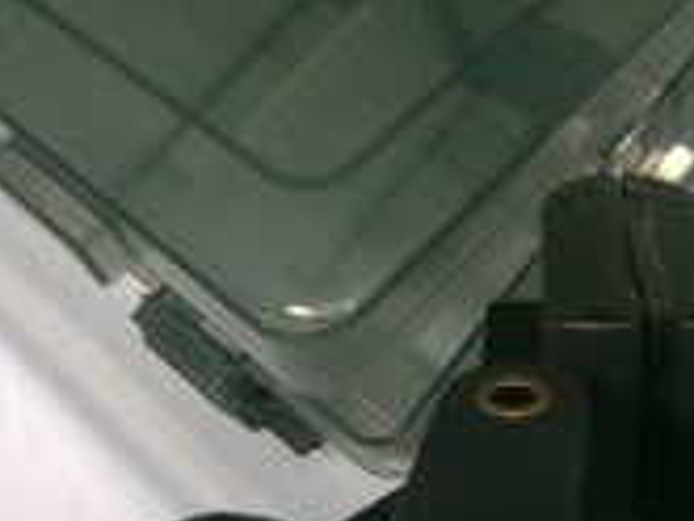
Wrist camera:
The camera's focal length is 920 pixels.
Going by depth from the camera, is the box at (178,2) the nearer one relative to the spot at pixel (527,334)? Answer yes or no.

No.

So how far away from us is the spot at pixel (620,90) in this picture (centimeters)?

That's 11.9 cm.

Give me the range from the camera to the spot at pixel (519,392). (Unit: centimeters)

Roughly 7.5 cm.

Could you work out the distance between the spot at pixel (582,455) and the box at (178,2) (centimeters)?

They're about 14.0 cm apart.

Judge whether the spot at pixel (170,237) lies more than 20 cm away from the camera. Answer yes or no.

No.

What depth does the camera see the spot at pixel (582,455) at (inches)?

Roughly 2.6 in.

